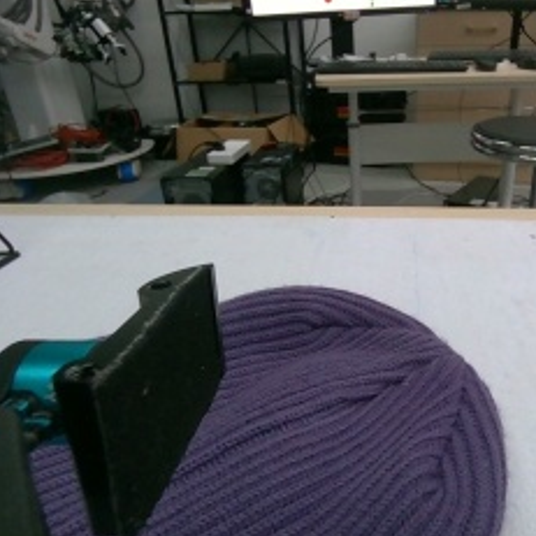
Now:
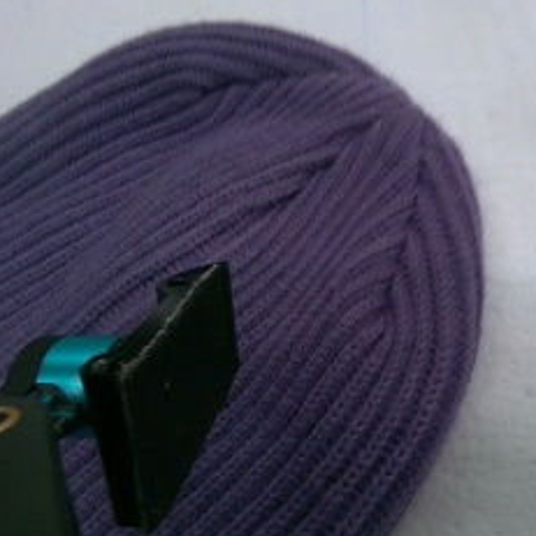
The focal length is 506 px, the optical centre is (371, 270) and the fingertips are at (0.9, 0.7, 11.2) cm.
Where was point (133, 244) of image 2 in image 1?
[258, 408]
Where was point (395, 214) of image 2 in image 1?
[445, 417]
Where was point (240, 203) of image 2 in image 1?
[336, 394]
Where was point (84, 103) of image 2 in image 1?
[232, 319]
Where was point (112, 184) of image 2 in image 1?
[235, 374]
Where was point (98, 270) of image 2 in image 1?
[227, 422]
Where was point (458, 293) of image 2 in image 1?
[489, 473]
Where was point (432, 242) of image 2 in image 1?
[471, 439]
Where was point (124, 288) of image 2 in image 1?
[248, 434]
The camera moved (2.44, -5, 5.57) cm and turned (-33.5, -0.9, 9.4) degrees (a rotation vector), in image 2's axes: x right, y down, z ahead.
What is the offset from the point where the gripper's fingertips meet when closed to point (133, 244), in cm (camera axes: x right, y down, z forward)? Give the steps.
In image 1: (258, 408)
Lens distortion: small
Corrected for the turn = (258, 408) rotated by (33.5, 0.9, -9.4) degrees = (265, 121)
Shift in x = 265 - 133 = 132 px
Pixels from centre = 265 - 371 = -106 px
Depth = (focal length * move right - pixels from centre * move ahead) / shift = (506 * 2.44 - (-106) * 5.57) / 132 = (1234.64 - (-590.42)) / 132 = 1825.06 / 132 = 13.8 cm
Right of the camera = (x - centre x) * depth / focal length = (133 - 371) * 13.8 / 506 = -6.5 cm
Down from the camera = (y - centre y) * depth / focal length = (244 - 270) * 13.8 / 506 = -0.7 cm
From the fingertips = (right, down, depth) - fingertips = (-6.5, -0.7, 13.8) - (0.9, 0.7, 11.2) = (-7.4, -1.4, 2.6) cm
Would closing now pinch that exact spot? no
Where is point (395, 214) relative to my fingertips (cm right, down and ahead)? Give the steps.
In image 1: (445, 417)
Lens distortion: small
Corrected for the turn = (445, 417) rotated by (33.5, 0.9, -9.4) degrees = (453, 98)
Shift in y = 98 - 214 = -116 px
Pixels from centre = 98 - 270 = -172 px
Depth = (focal length * move down - pixels from centre * move ahead) / shift = (506 * (-5) - (-172) * 5.57) / (-116) = (-2530 - (-958.04)) / (-116) = -1571.96 / (-116) = 13.6 cm
Right of the camera = (x - centre x) * depth / focal length = (395 - 371) * 13.6 / 506 = 0.6 cm
Down from the camera = (y - centre y) * depth / focal length = (214 - 270) * 13.6 / 506 = -1.5 cm
From the fingertips = (right, down, depth) - fingertips = (0.6, -1.5, 13.6) - (0.9, 0.7, 11.2) = (-0.3, -2.2, 2.4) cm
Would closing now pinch that exact spot? no
